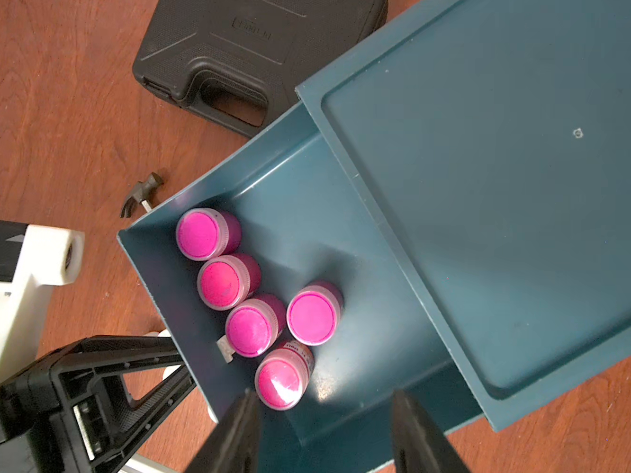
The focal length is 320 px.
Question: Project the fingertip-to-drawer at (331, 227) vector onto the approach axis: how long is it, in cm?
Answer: 16.2 centimetres

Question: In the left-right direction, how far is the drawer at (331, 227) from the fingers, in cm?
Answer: left: 0.1 centimetres

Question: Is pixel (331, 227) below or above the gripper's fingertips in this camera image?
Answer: above

